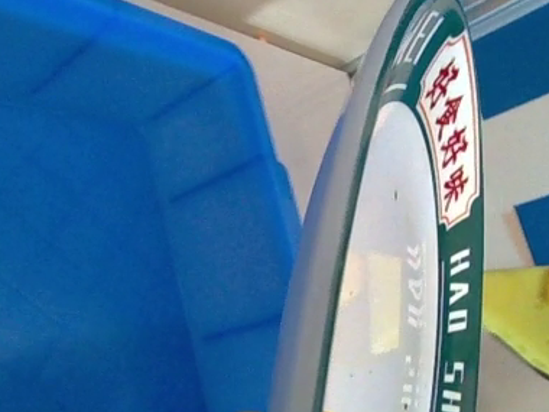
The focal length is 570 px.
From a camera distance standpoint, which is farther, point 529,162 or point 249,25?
point 529,162

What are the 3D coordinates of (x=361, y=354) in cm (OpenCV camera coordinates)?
(2.4, 4.1, 15.4)

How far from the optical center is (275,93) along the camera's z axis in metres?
0.57

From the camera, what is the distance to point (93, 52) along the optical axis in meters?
0.30

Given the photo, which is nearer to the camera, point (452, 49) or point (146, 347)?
point (452, 49)

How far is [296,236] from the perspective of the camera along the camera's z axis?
338mm

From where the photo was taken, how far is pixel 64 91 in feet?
1.07

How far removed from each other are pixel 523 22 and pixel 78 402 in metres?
0.63

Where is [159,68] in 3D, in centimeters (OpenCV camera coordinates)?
(-6.8, -8.1, 33.7)

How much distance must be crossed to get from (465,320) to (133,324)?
0.21 metres

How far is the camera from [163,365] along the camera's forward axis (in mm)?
343

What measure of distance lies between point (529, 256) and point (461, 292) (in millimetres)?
533

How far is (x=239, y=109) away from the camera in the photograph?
0.35m

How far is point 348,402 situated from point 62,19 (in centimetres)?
22.1

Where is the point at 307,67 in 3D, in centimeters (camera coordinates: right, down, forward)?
(3.6, -15.6, 65.2)

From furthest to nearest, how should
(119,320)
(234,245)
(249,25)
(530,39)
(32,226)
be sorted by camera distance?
1. (530,39)
2. (249,25)
3. (234,245)
4. (119,320)
5. (32,226)

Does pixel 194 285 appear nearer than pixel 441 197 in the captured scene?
No

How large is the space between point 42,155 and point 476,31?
561 millimetres

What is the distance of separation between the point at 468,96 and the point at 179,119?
243 mm

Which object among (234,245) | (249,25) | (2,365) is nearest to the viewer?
(2,365)

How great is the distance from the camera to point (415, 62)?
129mm

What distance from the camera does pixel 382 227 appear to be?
0.15m

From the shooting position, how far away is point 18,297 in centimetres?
28.4
